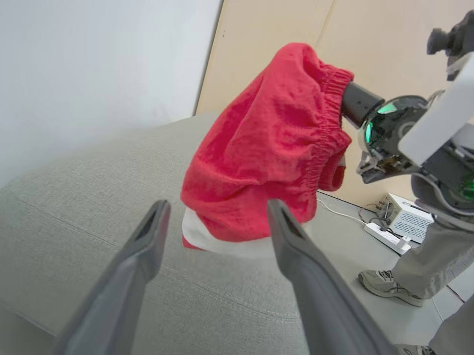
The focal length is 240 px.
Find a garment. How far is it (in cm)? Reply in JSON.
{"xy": [270, 147], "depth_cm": 15.7}
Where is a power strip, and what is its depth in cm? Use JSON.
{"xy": [383, 234], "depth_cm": 130.6}
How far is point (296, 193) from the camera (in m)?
0.168
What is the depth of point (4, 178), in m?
0.582
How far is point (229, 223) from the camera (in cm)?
16.4
